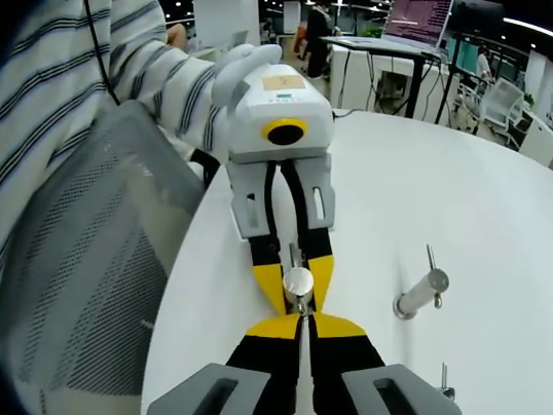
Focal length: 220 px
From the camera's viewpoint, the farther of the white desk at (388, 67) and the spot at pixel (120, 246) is the white desk at (388, 67).
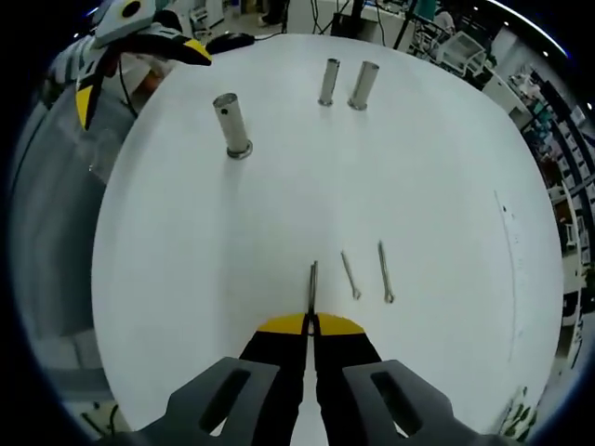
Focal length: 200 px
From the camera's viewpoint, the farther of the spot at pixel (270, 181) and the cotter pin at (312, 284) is the spot at pixel (270, 181).
